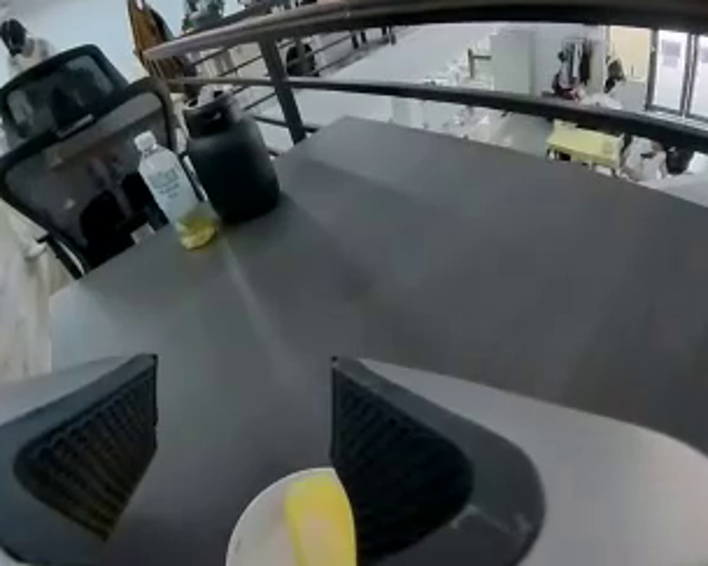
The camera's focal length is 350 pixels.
1. How far from the camera would you say the dark flask at (234, 164) is (millimetres)?
491 millimetres
2. What is the depth value of the spot at pixel (525, 287) (millimetres)?
404 millimetres
3. Am I right that the spot at pixel (299, 182) is closer to the camera than the spot at pixel (187, 413), or not? Reply YES or NO.
NO
4. Estimate depth: the spot at pixel (40, 119). I need it in millimetres.
485 millimetres
5. Compare the depth of the spot at pixel (61, 299) and the spot at pixel (401, 89); which is closer to the camera?
the spot at pixel (61, 299)
6. From this vantage point, how far off is the spot at pixel (399, 378) (millimetres)?
92 millimetres
7. How much distance lies between the dark flask at (234, 164) and the spot at pixel (40, 119), point to point (millimetres)?
485 millimetres
